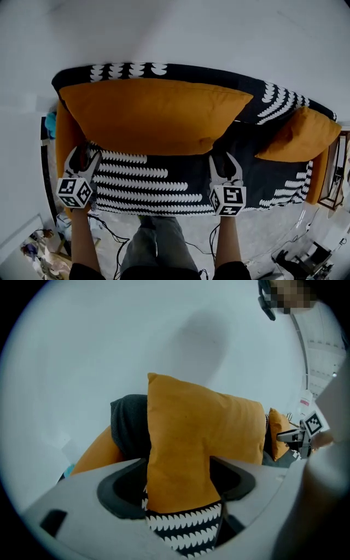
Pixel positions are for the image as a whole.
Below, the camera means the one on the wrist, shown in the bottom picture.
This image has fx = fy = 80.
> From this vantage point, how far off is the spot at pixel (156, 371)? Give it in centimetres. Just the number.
27.3
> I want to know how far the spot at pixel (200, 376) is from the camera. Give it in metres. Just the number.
0.313
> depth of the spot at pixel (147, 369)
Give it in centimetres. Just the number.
26.3
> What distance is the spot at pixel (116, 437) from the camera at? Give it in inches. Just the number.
8.7
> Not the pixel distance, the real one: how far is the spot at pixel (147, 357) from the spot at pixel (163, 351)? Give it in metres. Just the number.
0.063
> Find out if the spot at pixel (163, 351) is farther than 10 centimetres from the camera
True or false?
True.
